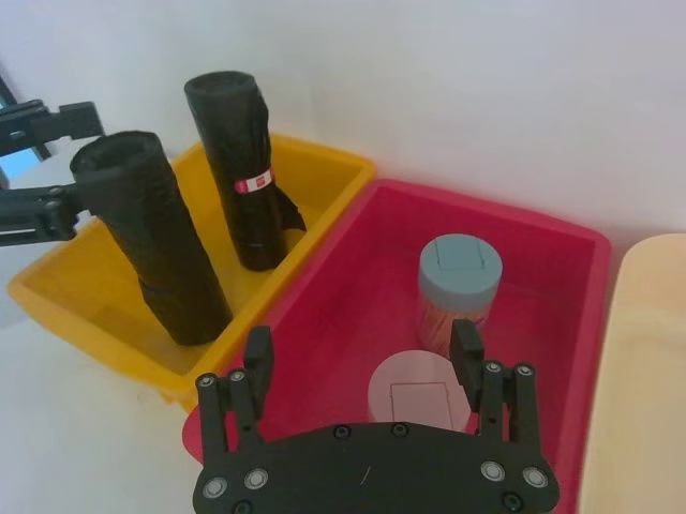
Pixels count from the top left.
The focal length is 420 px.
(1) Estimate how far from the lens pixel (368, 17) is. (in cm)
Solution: 29.0 cm
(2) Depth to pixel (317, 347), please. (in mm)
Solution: 314 mm
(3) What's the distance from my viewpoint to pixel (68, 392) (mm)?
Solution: 303 mm
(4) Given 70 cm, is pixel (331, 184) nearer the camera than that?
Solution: yes
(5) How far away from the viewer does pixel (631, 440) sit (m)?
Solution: 0.258 m
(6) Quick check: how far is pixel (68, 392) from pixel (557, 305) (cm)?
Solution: 37.0 cm
